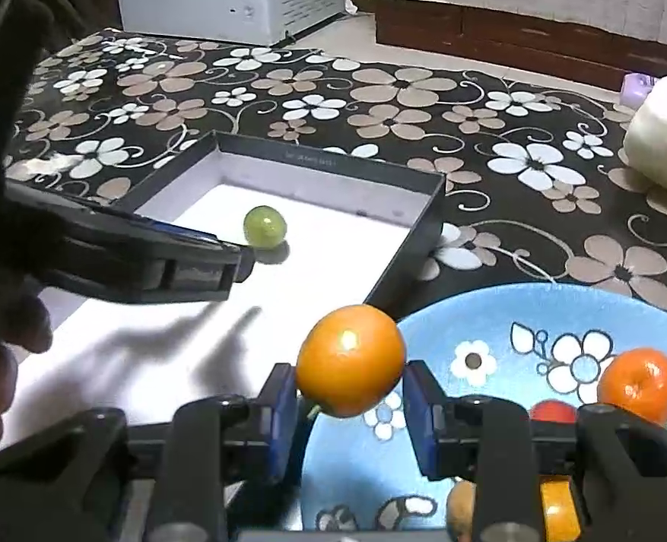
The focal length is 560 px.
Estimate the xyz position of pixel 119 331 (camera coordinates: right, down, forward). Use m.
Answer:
(-0.121, 0.035, 0.302)

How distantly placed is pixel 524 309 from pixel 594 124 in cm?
29.2

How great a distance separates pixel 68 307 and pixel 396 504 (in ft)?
0.713

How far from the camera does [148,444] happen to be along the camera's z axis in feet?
0.287

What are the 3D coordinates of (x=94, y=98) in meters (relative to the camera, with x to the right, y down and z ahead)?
(-0.267, -0.189, 0.569)

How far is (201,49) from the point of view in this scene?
2.163 feet

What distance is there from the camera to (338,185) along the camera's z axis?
1.197ft

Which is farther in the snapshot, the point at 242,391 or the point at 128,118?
the point at 128,118

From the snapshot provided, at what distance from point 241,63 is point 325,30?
1.658 m

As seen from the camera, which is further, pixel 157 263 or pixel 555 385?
pixel 555 385

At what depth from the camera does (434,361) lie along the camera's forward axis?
0.256m

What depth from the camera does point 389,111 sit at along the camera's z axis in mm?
496

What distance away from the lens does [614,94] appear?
1.554 meters

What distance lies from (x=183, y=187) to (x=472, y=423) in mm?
320

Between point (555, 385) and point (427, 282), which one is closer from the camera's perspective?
point (555, 385)

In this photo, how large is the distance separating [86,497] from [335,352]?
80 mm

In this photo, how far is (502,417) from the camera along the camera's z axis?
0.091 meters

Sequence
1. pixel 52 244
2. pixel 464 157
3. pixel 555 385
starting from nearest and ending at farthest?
pixel 52 244 → pixel 555 385 → pixel 464 157

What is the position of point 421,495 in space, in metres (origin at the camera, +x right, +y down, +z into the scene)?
(0.036, 0.093, 0.218)

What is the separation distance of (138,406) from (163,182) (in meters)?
0.161

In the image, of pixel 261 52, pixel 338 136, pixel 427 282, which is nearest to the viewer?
pixel 427 282

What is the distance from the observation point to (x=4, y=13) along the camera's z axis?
0.113 m

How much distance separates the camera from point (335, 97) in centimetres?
52.5
